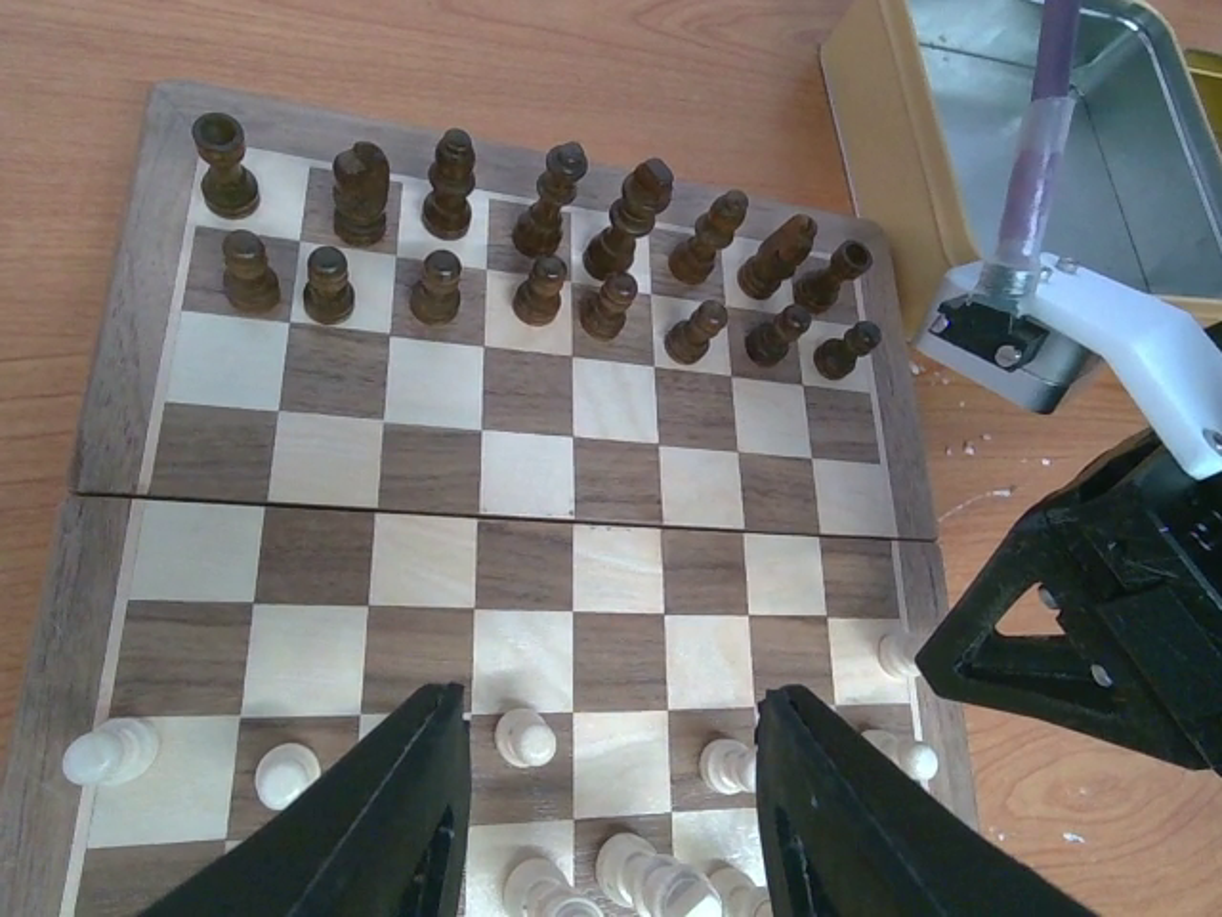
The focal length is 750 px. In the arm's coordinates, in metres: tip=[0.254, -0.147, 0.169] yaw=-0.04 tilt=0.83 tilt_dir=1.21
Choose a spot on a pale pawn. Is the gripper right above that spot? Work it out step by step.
Pale pawn: at (117, 753)
Spot straight below the gripper: (465, 731)
Gap right in the picture ≈ -0.085 m
Gap up in the picture ≈ -0.005 m
Picture right, in the arm's axes = (cos(yaw), sin(yaw)) = (cos(-0.04), sin(-0.04)) = (0.999, -0.040)
Picture up, in the arm's axes = (-sin(yaw), cos(yaw)) = (0.040, 0.999)
Move = gap right * picture right + gap up * picture up = -0.085 * (0.999, -0.040) + (-0.005) * (0.040, 0.999) = (-0.085, -0.002) m
Target = tip + move = (0.254, -0.147) + (-0.085, -0.002) = (0.169, -0.149) m
Length of the move = sqrt((-0.085)^2 + (-0.002)^2) = 0.085 m
Lined up (within 0.02 m)? 0.085 >= 0.02, so no
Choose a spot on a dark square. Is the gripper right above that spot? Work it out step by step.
Dark square: at (316, 554)
Spot straight below the gripper: (465, 731)
Gap right in the picture ≈ -0.047 m
Gap up in the picture ≈ 0.047 m
Picture right, in the arm's axes = (cos(yaw), sin(yaw)) = (cos(-0.04), sin(-0.04)) = (0.999, -0.040)
Picture up, in the arm's axes = (-sin(yaw), cos(yaw)) = (0.040, 0.999)
Move = gap right * picture right + gap up * picture up = -0.047 * (0.999, -0.040) + 0.047 * (0.040, 0.999) = (-0.045, 0.049) m
Target = tip + move = (0.254, -0.147) + (-0.045, 0.049) = (0.209, -0.098) m
Length of the move = sqrt((-0.045)^2 + 0.049^2) = 0.067 m
Lined up (within 0.02 m)? 0.067 >= 0.02, so no
